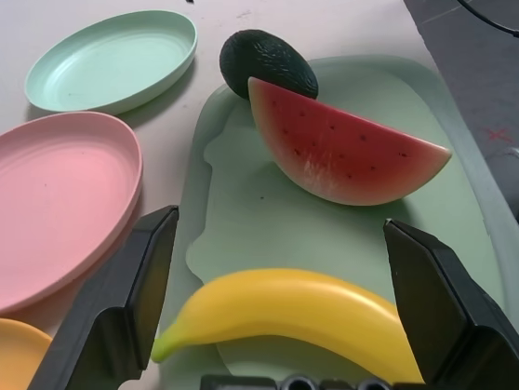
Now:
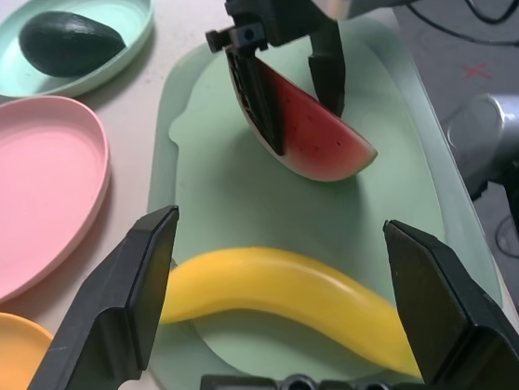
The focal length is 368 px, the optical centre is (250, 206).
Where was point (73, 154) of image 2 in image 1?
[105, 169]
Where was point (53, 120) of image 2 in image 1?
[89, 135]
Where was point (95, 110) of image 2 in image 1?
[132, 127]
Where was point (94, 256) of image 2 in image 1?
hidden
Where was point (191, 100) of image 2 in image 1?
[227, 126]
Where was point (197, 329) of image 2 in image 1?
[220, 355]
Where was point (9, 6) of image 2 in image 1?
[61, 36]
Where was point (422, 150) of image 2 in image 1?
[468, 184]
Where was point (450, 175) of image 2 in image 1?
[500, 211]
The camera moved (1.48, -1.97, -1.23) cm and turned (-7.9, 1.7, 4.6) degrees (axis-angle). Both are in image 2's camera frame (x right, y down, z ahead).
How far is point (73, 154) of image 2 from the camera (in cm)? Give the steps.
Same point in image 1: (105, 169)
Lens distortion: small
With the camera's turn undone = (105, 169) rotated by (7.9, -1.7, -4.6) degrees = (84, 129)
Shift in y = 129 − 154 = -25 px
Pixels from centre = 129 − 206 = -77 px
Depth = (focal length × move down − pixels from centre × move ahead) ÷ shift = (368 × (-1.97) − (-77) × (-1.23)) ÷ (-25) = (-724.96 − 94.71) ÷ (-25) = -819.67 ÷ (-25) = 32.8 cm
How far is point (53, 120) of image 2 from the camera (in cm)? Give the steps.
Same point in image 1: (89, 135)
Lens distortion: small
With the camera's turn undone = (89, 135) rotated by (7.9, -1.7, -4.6) degrees = (62, 94)
Shift in y = 94 − 120 = -26 px
Pixels from centre = 94 − 206 = -112 px
Depth = (focal length × move down − pixels from centre × move ahead) ÷ shift = (368 × (-1.97) − (-112) × (-1.23)) ÷ (-26) = (-724.96 − 137.76) ÷ (-26) = -862.72 ÷ (-26) = 33.2 cm
